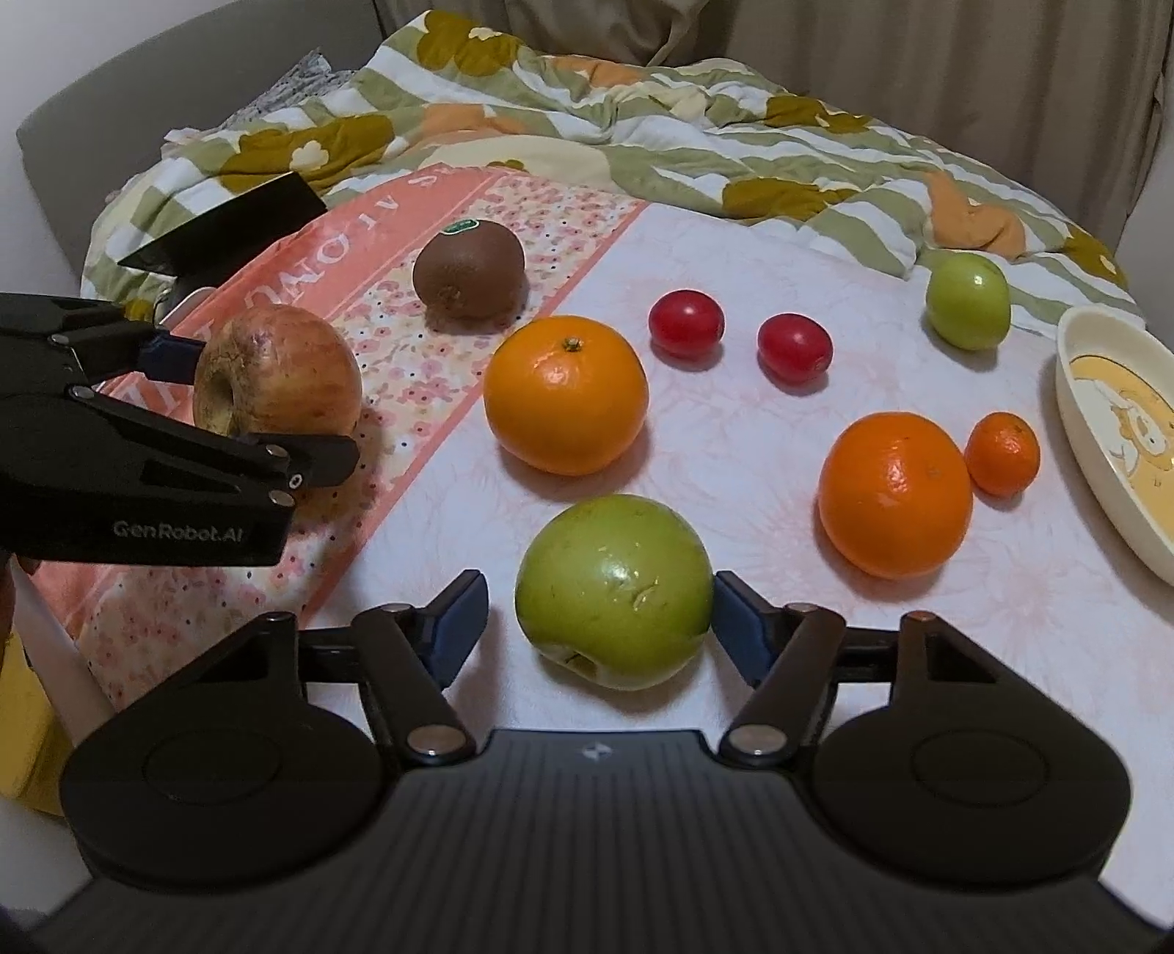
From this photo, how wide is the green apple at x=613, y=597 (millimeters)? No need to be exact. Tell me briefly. 47 mm wide.
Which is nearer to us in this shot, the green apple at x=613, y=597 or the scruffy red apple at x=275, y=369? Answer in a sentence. The green apple is closer.
